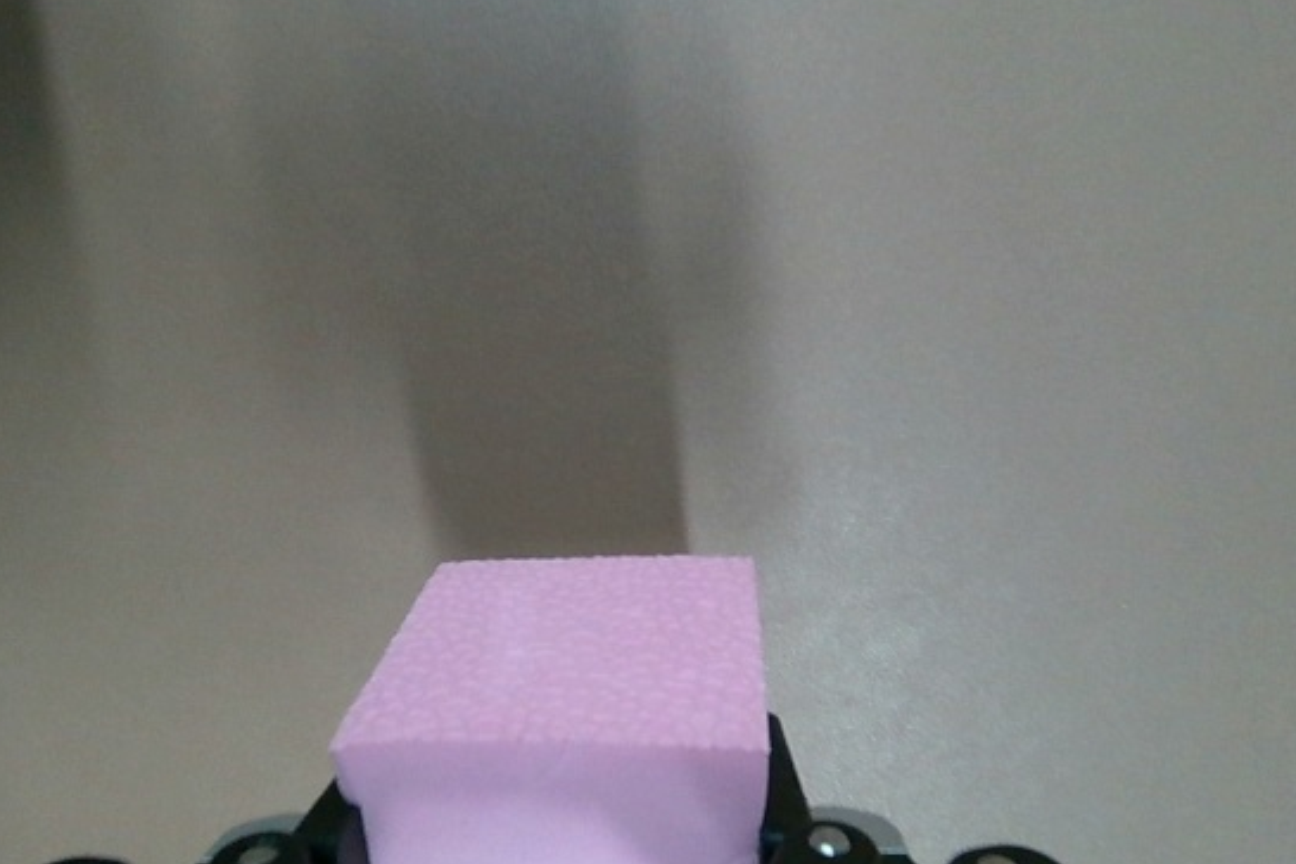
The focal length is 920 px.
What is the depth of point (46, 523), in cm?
27.0
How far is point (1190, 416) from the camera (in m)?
0.246
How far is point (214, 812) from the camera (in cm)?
27.5
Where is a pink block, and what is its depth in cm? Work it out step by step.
Position in the image: (549, 748)
Opposite edges: (338, 771), (765, 771)
Span in pixels = 765 - 338 = 427 px
True span ≈ 5.7 cm
Distance = focal length * true span / span in pixels = 920 * 5.7 / 427 = 12.3 cm
